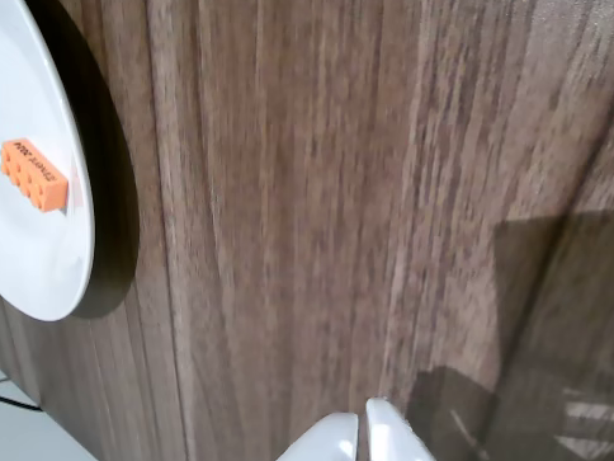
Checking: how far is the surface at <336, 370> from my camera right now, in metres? Approximately 0.154 m.
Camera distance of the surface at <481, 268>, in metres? 0.114 m or so.
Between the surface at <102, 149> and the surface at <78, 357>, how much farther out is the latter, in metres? 0.087 m farther.
